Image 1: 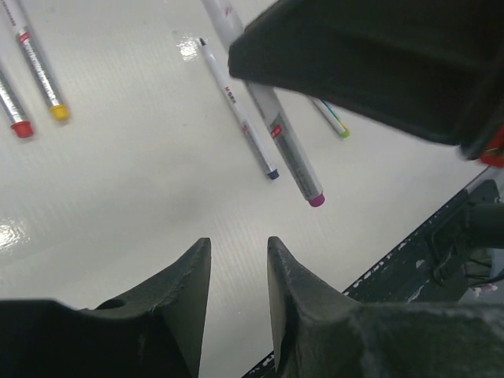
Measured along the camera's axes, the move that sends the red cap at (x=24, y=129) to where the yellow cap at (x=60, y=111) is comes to 1.6 cm to the right, 1.3 cm up and 1.1 cm forward.
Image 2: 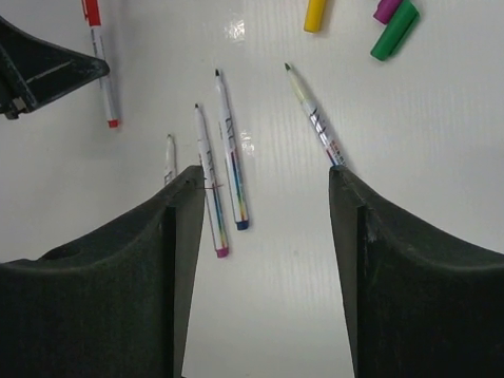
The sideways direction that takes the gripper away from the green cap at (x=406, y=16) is left.
